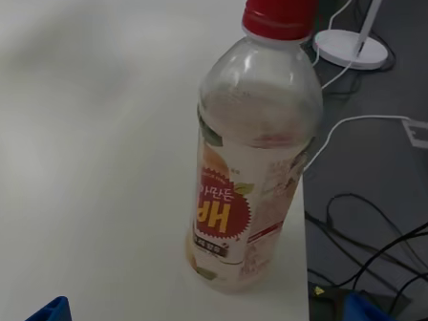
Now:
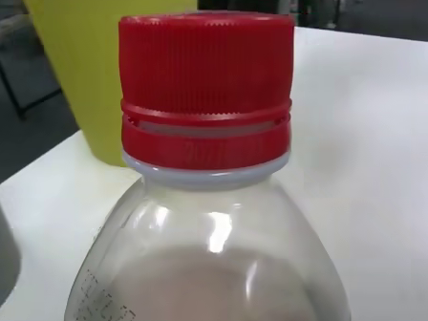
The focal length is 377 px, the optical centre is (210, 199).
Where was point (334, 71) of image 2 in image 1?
[122, 3]
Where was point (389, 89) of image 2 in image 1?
[173, 19]
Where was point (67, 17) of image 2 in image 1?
out of view
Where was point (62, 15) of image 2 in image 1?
out of view
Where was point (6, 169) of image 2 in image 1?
out of view
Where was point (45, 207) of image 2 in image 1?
out of view
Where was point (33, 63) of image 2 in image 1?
out of view
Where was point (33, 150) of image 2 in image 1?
out of view
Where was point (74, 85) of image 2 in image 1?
out of view
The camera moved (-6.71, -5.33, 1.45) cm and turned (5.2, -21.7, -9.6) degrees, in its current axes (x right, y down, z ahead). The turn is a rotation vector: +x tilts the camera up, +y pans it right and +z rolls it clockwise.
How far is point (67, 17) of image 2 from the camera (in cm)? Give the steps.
Match in image 1: out of view, so can't triangulate
Estimated depth ~ 35.6 cm
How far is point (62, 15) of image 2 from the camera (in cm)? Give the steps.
Match in image 1: out of view, so can't triangulate
Estimated depth ~ 35.5 cm
